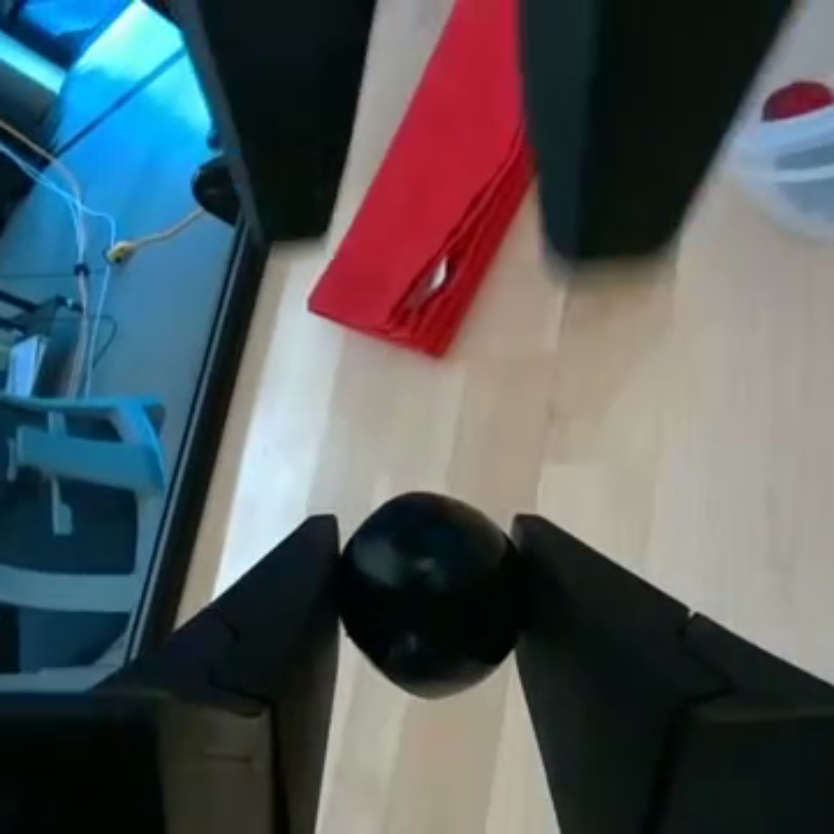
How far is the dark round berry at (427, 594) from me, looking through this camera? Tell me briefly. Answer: The distance from the camera to the dark round berry at (427, 594) is 88 mm.
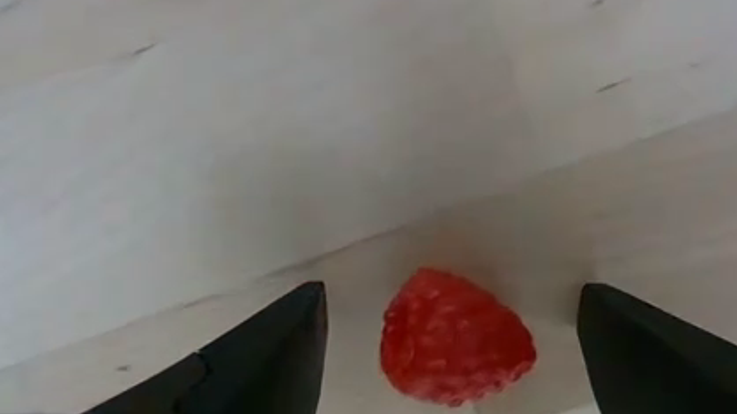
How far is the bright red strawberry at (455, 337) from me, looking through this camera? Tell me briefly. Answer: The distance from the camera to the bright red strawberry at (455, 337) is 100 mm.
